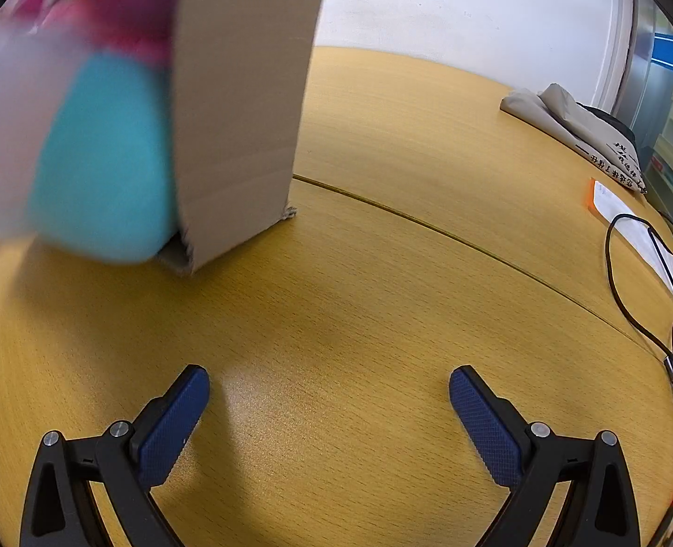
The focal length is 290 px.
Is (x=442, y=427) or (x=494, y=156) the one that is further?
(x=494, y=156)

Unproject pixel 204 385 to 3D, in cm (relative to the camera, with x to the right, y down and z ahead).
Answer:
(-5.2, 4.4, 9.9)

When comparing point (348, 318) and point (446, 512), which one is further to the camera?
point (348, 318)

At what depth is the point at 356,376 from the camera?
0.110 meters

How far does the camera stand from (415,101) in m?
0.324

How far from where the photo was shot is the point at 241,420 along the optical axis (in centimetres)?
9.7

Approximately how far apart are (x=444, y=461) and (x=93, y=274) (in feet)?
0.731

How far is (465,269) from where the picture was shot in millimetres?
145

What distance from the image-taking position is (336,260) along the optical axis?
148 mm

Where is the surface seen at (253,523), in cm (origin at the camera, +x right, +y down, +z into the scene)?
(-3.0, 9.2, 7.2)

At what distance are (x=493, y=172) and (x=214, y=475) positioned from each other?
28.4cm

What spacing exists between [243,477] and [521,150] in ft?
1.233

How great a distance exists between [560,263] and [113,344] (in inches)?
10.77

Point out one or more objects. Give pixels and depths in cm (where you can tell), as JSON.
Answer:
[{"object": "table", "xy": [381, 298], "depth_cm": 13.3}, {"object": "white wall", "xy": [451, 9]}]

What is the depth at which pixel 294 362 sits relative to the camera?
0.113 metres

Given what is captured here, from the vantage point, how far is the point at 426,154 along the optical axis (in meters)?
0.225

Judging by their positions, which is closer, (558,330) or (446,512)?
(446,512)

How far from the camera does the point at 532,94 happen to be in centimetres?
40.0
